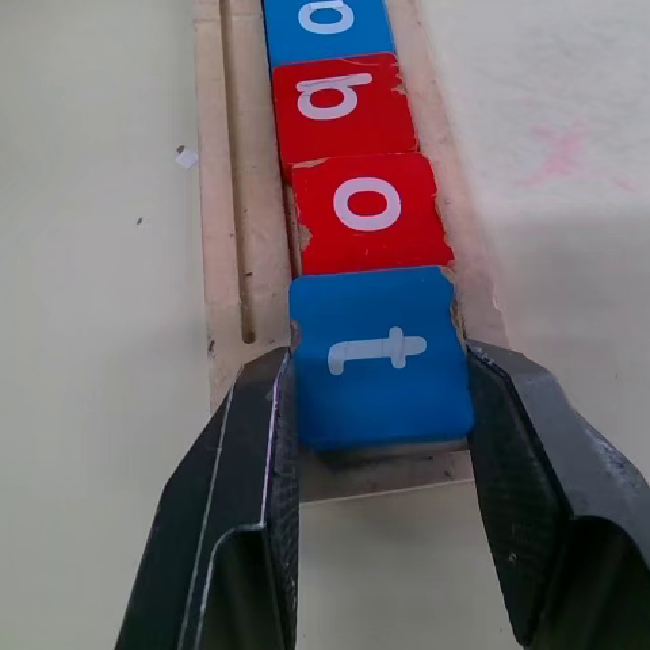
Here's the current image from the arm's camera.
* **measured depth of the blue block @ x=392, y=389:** 9.0 centimetres.
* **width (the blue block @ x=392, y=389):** 2.9 centimetres.
